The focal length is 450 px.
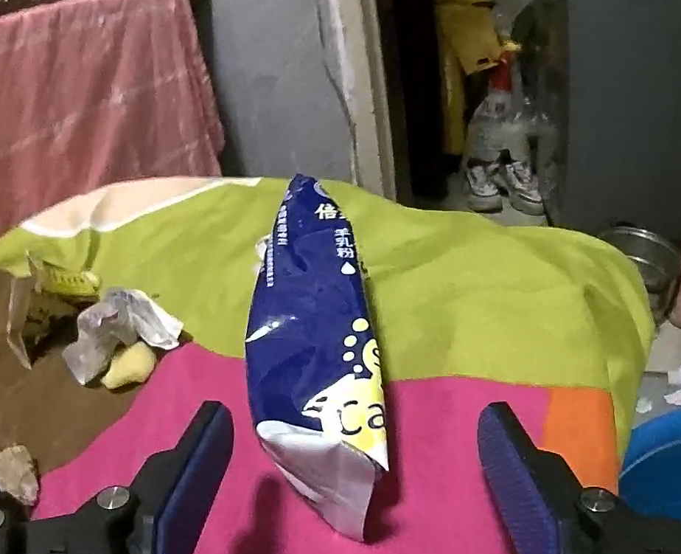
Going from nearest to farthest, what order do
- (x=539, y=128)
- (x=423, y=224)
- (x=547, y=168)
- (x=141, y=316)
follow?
(x=141, y=316), (x=423, y=224), (x=547, y=168), (x=539, y=128)

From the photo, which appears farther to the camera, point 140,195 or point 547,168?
point 547,168

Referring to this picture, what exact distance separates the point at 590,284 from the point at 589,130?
88.5 cm

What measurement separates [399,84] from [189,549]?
2.593 ft

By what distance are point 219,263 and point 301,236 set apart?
10.9cm

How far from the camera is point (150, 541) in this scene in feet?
0.209

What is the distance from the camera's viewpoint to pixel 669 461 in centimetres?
21.7

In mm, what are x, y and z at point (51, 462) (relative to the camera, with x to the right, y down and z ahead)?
(-122, 77, 150)

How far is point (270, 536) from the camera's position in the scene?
4.74 inches

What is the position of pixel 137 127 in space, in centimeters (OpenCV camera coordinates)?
(-26.1, -19.3, 51.9)

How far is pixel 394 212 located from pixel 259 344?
0.547ft

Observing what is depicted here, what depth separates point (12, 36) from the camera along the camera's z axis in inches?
12.90

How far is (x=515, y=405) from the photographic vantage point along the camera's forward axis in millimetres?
140

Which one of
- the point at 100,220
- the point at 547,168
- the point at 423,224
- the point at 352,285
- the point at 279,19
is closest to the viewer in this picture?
the point at 352,285

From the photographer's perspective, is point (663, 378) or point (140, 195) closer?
point (140, 195)

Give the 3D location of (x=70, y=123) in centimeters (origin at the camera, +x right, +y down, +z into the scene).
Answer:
(-30.3, -17.4, 42.3)

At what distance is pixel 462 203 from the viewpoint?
4.638 ft

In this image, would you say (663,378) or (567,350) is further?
(663,378)

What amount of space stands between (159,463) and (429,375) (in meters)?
0.103

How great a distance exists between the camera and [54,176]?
41.5cm

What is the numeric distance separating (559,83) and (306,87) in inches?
25.56

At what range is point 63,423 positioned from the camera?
0.172 metres

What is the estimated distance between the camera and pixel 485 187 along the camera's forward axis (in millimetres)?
1379
